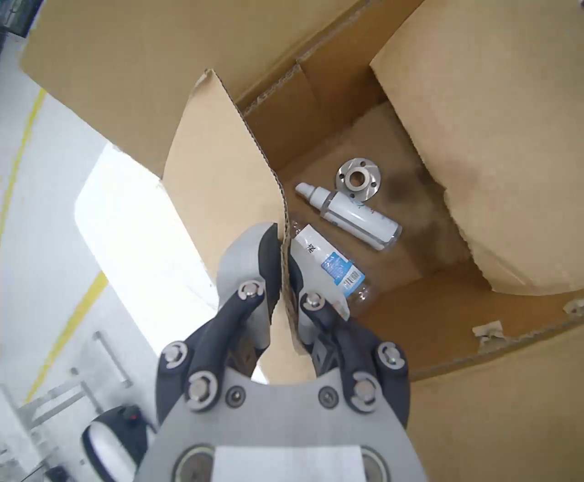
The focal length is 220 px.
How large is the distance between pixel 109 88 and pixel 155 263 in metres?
0.368

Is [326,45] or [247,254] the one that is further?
[326,45]

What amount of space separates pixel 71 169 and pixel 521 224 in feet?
7.008

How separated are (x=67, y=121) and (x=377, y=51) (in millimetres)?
2091

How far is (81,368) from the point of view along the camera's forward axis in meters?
1.750

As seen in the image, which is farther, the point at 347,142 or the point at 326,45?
the point at 347,142

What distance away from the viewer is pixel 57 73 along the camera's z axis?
0.404ft

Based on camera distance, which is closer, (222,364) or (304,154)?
(222,364)

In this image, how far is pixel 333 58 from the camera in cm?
16.0

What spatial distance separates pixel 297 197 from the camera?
307 mm

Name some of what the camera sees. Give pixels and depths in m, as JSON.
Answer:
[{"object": "flange", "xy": [357, 179], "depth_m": 0.269}, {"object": "spray bottle", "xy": [351, 217], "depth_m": 0.266}]

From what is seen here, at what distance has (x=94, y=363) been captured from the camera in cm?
166.0

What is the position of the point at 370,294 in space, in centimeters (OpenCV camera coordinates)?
(11.0, 6.6, 27.7)

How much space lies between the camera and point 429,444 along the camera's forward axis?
4.89 inches

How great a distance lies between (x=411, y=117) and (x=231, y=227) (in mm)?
166

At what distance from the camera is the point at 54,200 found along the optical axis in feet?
5.027

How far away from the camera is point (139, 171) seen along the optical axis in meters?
0.417

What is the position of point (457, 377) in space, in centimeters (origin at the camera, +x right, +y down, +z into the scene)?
(10.0, 7.8, 11.8)
